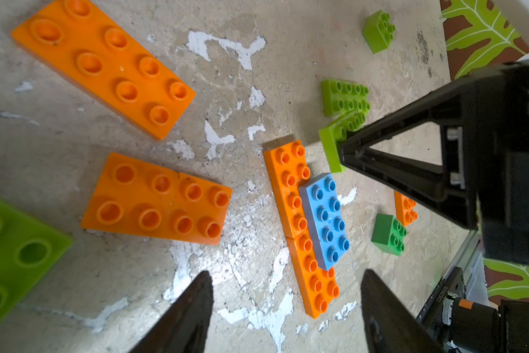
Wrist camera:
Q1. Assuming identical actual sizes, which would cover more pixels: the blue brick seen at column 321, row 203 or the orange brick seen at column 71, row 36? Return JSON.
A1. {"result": "the orange brick"}

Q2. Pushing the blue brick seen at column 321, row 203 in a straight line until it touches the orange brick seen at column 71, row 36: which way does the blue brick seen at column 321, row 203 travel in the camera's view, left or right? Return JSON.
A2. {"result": "left"}

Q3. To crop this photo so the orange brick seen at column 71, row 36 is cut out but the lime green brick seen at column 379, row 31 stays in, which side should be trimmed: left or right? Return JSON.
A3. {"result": "left"}

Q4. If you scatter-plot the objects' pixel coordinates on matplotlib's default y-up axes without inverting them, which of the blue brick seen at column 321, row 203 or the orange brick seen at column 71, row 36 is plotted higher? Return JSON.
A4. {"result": "the blue brick"}

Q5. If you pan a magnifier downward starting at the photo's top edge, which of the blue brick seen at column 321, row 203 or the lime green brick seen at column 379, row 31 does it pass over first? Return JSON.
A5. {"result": "the lime green brick"}

